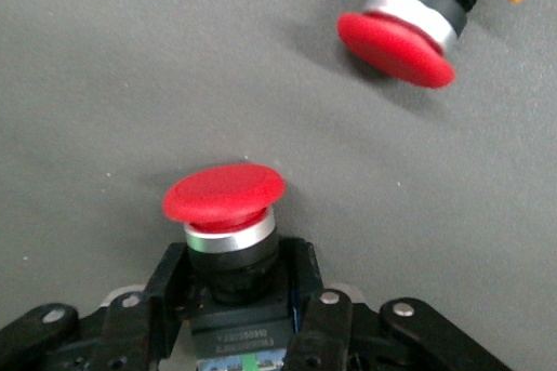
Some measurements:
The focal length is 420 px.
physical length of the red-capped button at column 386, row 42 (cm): 4
